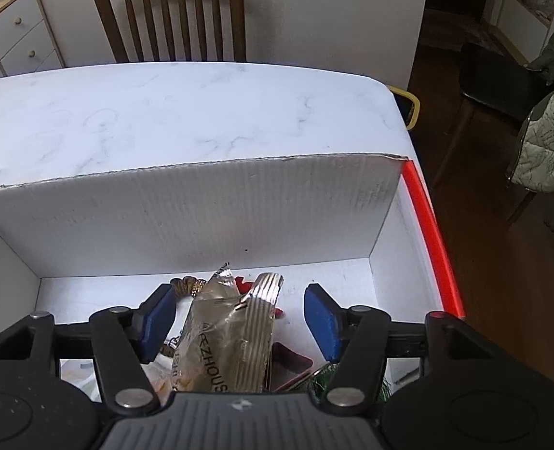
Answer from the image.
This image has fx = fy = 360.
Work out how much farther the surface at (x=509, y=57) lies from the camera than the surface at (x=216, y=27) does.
1023 mm

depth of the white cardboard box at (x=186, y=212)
209 mm

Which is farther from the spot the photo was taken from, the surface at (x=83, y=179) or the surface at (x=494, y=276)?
the surface at (x=494, y=276)

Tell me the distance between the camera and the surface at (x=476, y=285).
1087 mm

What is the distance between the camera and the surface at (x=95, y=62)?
1108 mm

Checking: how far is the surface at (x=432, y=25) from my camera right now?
2109 mm

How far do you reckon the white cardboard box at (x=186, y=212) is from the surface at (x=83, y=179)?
64 mm

